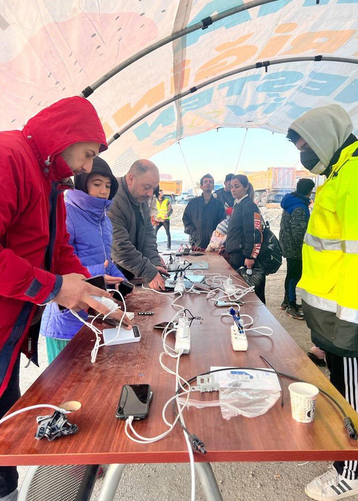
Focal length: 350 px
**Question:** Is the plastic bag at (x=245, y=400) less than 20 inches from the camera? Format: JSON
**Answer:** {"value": false}

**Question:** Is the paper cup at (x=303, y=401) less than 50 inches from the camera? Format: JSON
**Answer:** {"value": true}

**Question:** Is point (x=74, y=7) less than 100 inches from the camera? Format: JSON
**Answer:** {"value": true}

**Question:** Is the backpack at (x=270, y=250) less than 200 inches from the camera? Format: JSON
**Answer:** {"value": true}

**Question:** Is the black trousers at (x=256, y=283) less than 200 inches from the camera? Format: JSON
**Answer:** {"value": true}

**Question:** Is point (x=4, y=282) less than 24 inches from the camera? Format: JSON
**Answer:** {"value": false}

